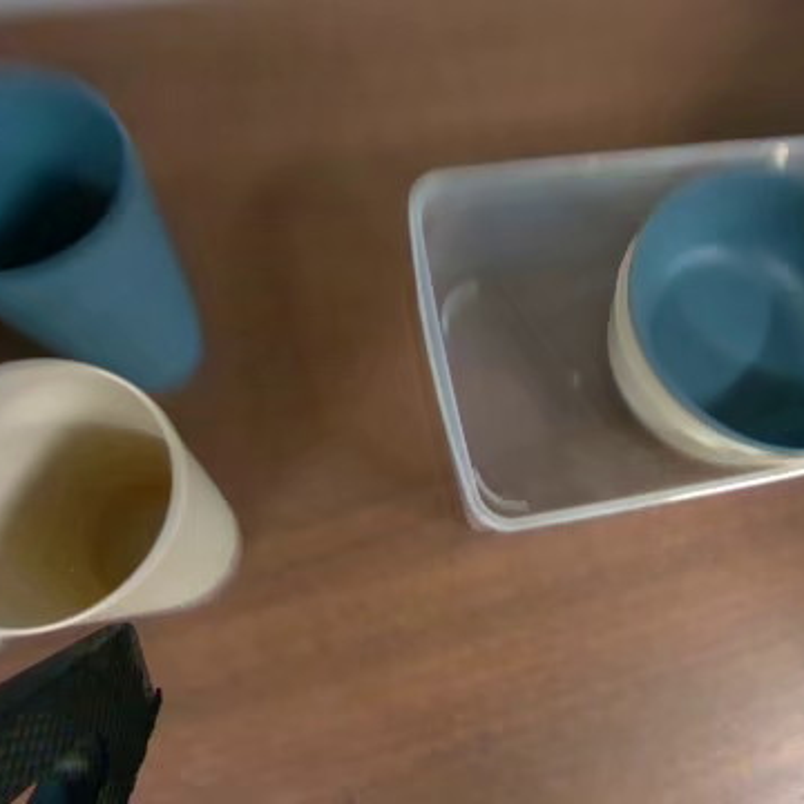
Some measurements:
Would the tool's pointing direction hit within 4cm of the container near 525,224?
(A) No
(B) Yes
B
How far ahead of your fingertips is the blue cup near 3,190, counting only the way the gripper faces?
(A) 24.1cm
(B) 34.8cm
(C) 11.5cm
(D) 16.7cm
A
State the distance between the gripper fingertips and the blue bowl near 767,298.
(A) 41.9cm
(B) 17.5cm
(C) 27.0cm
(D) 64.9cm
A
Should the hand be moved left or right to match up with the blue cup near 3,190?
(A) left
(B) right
A
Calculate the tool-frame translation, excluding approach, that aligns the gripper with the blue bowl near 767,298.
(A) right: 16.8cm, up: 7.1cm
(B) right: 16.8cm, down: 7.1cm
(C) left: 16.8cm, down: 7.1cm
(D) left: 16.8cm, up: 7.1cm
B
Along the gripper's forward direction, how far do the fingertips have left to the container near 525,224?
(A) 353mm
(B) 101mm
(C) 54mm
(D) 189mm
A
